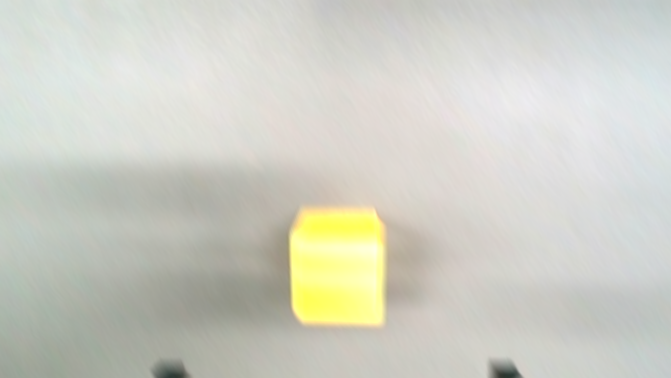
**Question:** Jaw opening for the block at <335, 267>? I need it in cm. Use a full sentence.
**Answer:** Width-wise, the block at <335, 267> comes in at 5.0cm.

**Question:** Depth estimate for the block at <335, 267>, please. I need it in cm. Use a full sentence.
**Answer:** The block at <335, 267> lies at roughly 28.8cm from the camera.

